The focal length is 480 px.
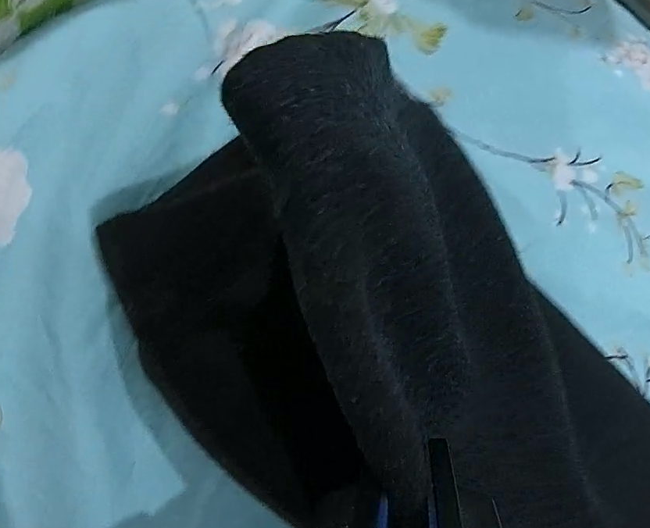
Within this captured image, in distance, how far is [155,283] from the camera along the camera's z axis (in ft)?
0.524

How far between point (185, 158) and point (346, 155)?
8.7 centimetres

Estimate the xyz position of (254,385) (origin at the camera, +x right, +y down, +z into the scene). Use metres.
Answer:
(-0.024, 0.039, 0.154)

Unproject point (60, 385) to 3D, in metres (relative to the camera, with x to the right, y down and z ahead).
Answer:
(-0.096, 0.039, 0.150)

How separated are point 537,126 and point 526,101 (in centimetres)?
2.2

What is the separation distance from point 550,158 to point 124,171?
0.835ft

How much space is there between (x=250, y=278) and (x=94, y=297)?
6.0 cm

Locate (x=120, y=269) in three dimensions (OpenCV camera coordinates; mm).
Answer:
(-74, 0, 164)

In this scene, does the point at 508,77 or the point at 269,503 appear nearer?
the point at 269,503

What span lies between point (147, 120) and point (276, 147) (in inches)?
3.50

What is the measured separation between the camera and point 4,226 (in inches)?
6.14

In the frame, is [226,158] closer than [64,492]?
No

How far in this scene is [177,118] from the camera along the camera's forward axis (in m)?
0.196

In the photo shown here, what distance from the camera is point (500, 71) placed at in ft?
1.004

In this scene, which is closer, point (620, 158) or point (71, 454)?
point (71, 454)

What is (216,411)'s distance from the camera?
0.152m

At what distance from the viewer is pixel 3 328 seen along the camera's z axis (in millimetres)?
147

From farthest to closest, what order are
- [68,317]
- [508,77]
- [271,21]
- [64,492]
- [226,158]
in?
[508,77] > [271,21] > [226,158] > [68,317] > [64,492]

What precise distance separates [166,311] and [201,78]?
11.2 cm

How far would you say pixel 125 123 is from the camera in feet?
0.617

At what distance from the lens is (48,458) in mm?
138

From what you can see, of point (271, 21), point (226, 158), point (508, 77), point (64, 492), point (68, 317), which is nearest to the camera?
point (64, 492)

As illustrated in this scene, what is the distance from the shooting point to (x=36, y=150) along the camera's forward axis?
0.169 metres
